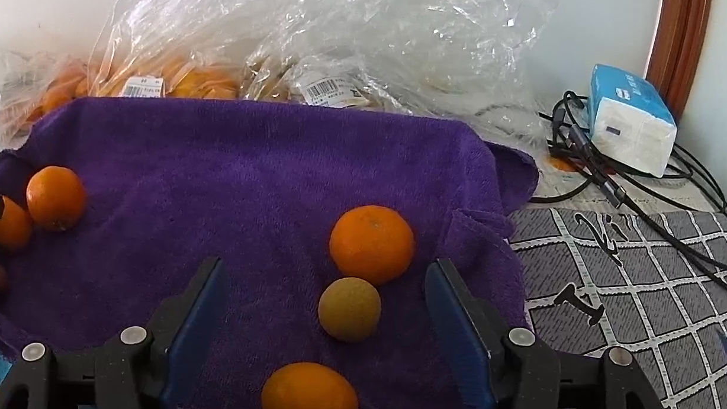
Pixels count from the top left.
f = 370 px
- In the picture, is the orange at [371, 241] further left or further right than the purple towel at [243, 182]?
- right
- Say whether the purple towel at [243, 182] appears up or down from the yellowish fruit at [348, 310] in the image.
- up
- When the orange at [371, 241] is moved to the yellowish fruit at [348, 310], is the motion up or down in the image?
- down
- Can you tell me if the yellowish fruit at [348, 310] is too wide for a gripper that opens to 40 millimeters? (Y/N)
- N
